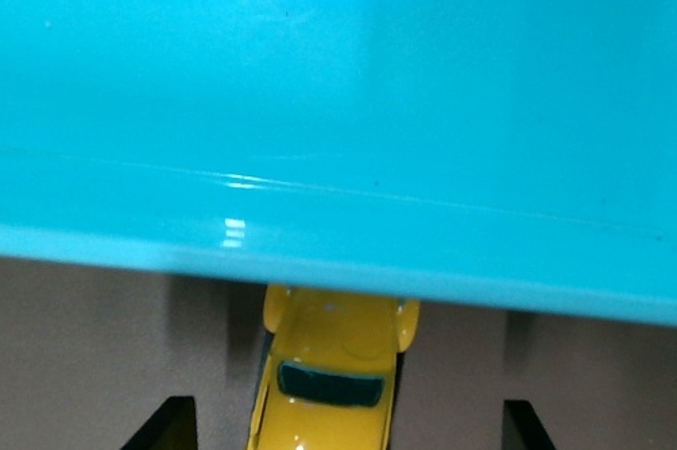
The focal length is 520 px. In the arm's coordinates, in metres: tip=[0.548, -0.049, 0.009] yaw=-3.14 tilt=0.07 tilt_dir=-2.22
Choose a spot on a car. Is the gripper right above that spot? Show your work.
Car: pixel (320, 414)
Where the gripper would land: (354, 411)
Error right in the picture ≈ -0.010 m
Error up in the picture ≈ 0.006 m
Picture right, in the arm's axes = (cos(yaw), sin(yaw)) = (cos(-3.14), sin(-3.14)) = (-1.000, -0.002)
Picture up, in the arm's axes = (-sin(yaw), cos(yaw)) = (0.002, -1.000)
Move = error right × picture right + error up × picture up = -0.010 × (-1.000, -0.002) + 0.006 × (0.002, -1.000) = (0.010, -0.006) m
New position = tip + move = (0.548, -0.049) + (0.010, -0.006) = (0.558, -0.055) m
Length of the move = √(0.010² + (-0.006)²) = 0.012 m
Lined up (within 0.02 m)? 0.012 < 0.02, so yes
